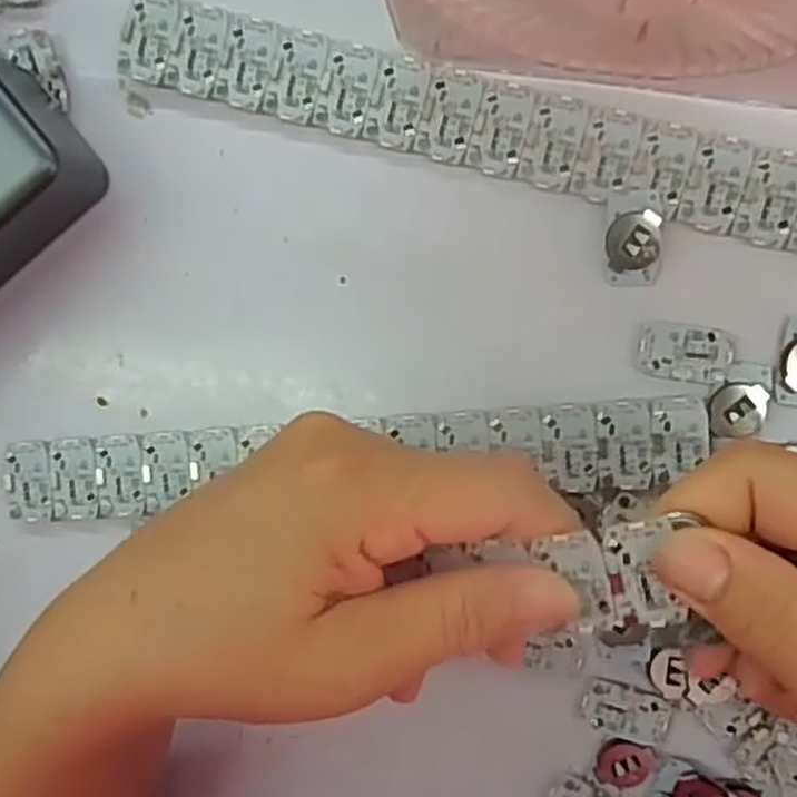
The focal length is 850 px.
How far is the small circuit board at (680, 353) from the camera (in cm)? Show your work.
Edge pixels: (636, 348), (734, 359)
True size ~ 3.3 cm
Size in the image = sqrt((734 - 636)**2 + (359 - 348)**2) = 99 px
Distance = focal length * true size / size in the image = 850 * 3.3 / 99 = 28.3 cm
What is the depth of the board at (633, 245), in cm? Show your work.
Edge pixels: (638, 192), (629, 286)
True size ~ 3.1 cm
Size in the image = sqrt((638 - 629)**2 + (286 - 192)**2) = 94 px
Distance = focal length * true size / size in the image = 850 * 3.1 / 94 = 28.0 cm
